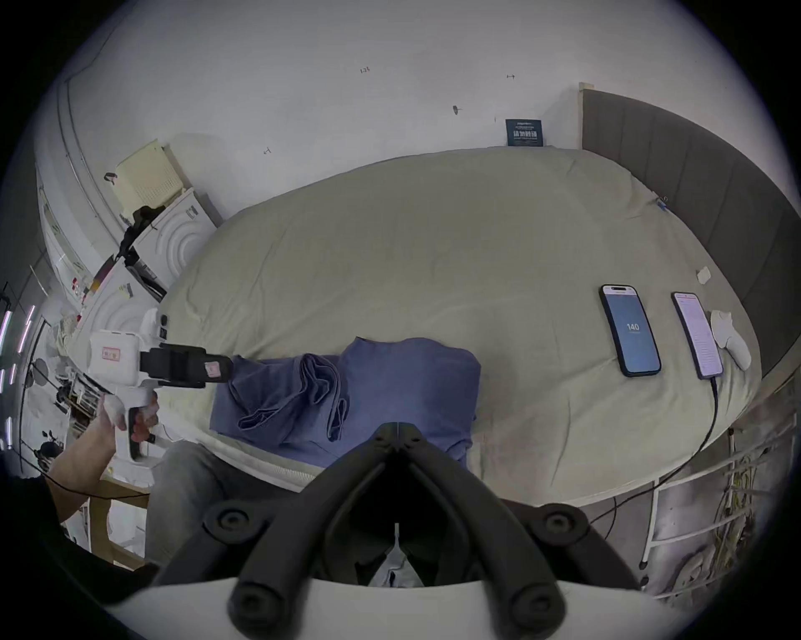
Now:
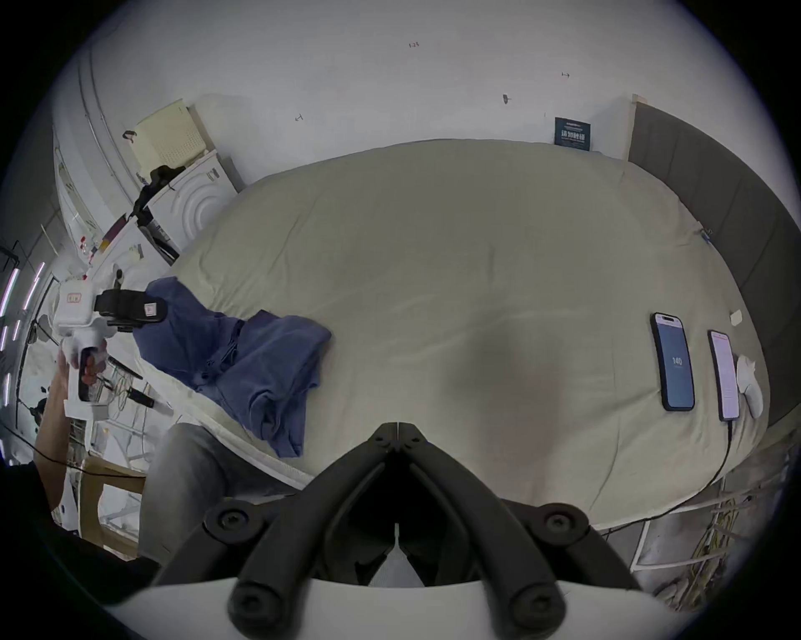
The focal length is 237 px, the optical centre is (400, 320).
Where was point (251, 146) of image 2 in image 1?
[225, 182]
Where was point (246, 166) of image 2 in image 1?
[222, 202]
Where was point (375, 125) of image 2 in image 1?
[338, 151]
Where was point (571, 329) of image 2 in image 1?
[510, 314]
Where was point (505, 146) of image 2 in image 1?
[458, 155]
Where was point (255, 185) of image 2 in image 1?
[232, 219]
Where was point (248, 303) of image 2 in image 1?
[231, 328]
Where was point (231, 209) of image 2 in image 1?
[212, 244]
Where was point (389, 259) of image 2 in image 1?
[346, 276]
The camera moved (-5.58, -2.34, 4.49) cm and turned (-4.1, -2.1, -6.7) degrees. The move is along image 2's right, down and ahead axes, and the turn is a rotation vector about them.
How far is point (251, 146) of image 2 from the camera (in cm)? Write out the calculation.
Same point in image 1: (225, 182)
Lens distortion: too large to triangulate
Estimated depth ≈ 98.7 cm
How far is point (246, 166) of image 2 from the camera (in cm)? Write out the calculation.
Same point in image 1: (222, 202)
Lens distortion: too large to triangulate
Estimated depth ≈ 110.8 cm
